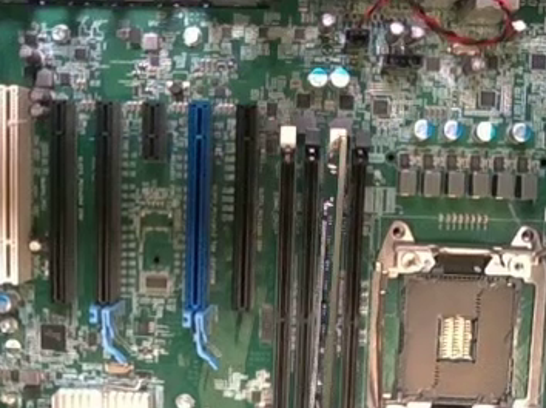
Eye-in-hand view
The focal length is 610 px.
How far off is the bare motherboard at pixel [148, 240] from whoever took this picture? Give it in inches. roughly 10.8 inches
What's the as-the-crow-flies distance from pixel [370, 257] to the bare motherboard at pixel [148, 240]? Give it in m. roughly 0.100 meters
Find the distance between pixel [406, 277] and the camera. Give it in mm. roughly 269 millimeters
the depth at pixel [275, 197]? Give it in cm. roughly 27.1 centimeters
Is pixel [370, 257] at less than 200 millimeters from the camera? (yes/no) no
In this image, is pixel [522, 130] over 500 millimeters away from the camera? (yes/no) no
